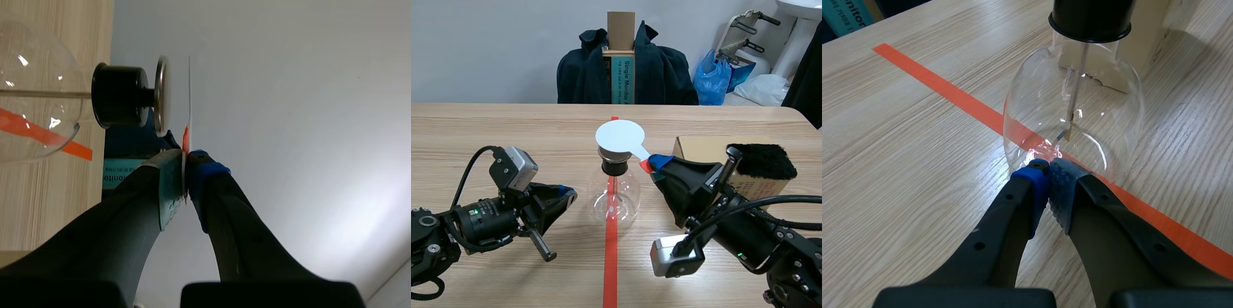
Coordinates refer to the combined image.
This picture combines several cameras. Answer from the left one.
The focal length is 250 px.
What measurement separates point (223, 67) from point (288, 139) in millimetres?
439

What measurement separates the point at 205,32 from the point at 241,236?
91.6cm

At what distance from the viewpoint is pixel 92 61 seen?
1.435 feet

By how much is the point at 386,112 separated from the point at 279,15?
0.631 meters

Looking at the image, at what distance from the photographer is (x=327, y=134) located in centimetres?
110.8

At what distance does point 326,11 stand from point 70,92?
38.01 inches

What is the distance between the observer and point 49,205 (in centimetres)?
30.3

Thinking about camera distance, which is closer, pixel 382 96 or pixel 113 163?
pixel 113 163

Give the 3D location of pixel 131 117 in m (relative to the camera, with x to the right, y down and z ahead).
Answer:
(-0.046, -0.021, 0.146)

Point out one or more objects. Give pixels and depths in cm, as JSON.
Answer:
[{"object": "plate", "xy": [189, 95], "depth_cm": 98.8}, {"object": "metal cap", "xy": [160, 95], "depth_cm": 13.7}]

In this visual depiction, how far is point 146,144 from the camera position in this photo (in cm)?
57.5

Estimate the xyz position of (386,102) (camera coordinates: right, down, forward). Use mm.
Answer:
(734, -206, 1030)

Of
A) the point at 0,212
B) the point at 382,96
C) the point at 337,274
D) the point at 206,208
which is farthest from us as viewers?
the point at 337,274

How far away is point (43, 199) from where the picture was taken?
290mm

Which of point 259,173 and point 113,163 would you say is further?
point 259,173

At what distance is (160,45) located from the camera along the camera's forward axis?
884 mm

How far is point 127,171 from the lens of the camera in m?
0.574

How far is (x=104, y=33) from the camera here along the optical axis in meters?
0.500
